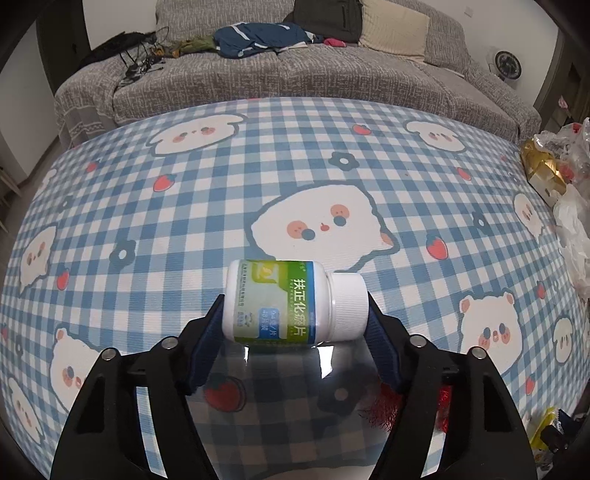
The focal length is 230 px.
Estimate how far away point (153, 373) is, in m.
0.054
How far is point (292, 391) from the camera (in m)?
0.111
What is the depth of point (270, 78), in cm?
57.0
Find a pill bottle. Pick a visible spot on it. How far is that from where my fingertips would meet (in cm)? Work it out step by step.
Where the fingertips would meet: pixel (292, 301), depth ~ 13.1 cm
Pill bottle: pixel (287, 302), depth ~ 9.6 cm
Ahead = object depth - fingertip depth = 9.6 - 13.1 = -3.5 cm
Right of the fingertips ~ -0.2 cm
Down from the fingertips ~ -0.9 cm
Straight-line distance = sqrt(ahead**2 + right**2 + down**2) = sqrt((-3.5)**2 + (-0.2)**2 + (-0.9)**2) = 3.6 cm
